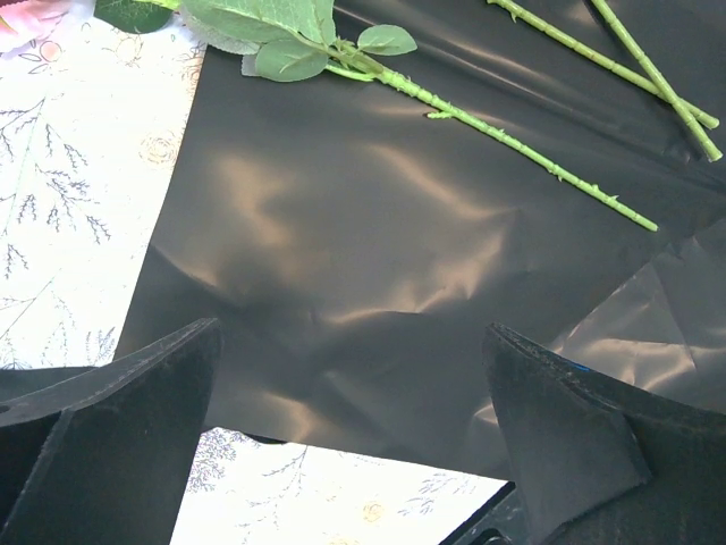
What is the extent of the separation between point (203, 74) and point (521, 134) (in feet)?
0.636

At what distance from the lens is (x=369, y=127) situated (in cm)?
26.5

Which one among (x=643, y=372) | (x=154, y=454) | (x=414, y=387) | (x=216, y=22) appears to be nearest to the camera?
(x=154, y=454)

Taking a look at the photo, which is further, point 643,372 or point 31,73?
point 643,372

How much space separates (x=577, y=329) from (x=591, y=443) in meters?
0.264

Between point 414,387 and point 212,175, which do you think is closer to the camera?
point 212,175

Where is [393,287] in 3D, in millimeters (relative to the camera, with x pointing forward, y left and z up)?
(286, -25, -7)

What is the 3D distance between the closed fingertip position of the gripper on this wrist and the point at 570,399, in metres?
0.075

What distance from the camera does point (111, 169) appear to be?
250mm

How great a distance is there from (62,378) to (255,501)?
14.9 centimetres

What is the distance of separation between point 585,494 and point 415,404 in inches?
8.82

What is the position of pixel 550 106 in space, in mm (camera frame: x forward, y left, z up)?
(281, -125, 109)

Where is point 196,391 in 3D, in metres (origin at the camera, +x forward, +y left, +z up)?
(0.128, 0.046, -0.033)

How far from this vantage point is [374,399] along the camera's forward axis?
296 mm

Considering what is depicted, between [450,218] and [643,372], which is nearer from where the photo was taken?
[450,218]

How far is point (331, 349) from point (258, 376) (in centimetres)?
4.9

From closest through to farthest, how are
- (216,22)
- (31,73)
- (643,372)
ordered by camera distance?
(216,22), (31,73), (643,372)

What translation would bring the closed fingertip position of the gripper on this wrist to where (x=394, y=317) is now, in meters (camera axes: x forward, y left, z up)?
(0.140, -0.027, -0.008)

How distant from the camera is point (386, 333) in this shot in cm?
29.0

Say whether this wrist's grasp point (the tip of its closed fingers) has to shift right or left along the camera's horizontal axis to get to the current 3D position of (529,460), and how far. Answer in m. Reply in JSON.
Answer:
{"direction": "right", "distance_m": 0.045}

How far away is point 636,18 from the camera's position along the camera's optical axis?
0.920ft

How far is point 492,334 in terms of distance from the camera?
140 mm

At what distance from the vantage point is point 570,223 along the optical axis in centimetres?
29.9

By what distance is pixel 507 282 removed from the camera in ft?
0.981

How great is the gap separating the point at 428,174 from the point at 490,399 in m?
0.161

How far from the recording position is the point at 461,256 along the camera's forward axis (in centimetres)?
29.0

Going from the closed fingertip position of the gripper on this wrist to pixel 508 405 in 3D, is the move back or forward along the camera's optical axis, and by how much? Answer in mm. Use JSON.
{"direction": "back", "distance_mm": 25}
